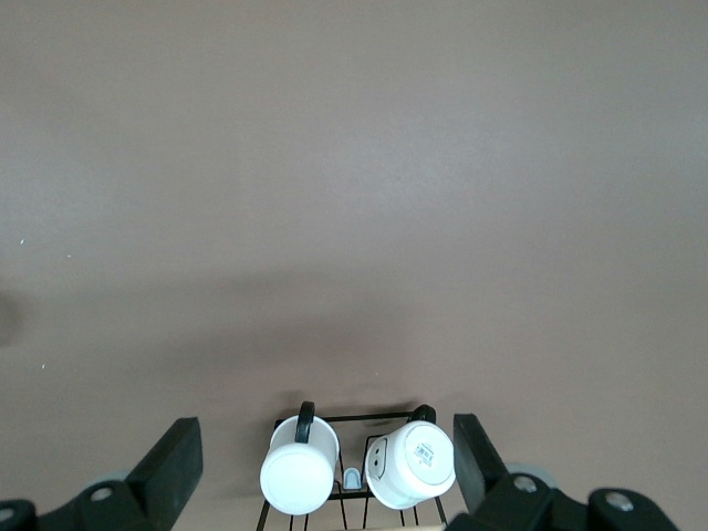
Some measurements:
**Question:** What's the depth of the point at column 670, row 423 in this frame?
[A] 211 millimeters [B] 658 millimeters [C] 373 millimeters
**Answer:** B

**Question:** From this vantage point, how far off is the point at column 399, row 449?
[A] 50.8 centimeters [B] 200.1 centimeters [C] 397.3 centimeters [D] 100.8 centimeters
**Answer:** A

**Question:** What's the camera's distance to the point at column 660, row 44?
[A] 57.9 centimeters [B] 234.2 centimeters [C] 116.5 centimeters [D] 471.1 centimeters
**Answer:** A

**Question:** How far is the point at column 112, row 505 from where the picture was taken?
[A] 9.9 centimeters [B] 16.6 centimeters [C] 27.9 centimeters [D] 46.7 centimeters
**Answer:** A

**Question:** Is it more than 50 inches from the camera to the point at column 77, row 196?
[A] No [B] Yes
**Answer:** A

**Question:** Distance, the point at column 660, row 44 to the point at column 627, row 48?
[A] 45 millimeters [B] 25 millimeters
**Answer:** A

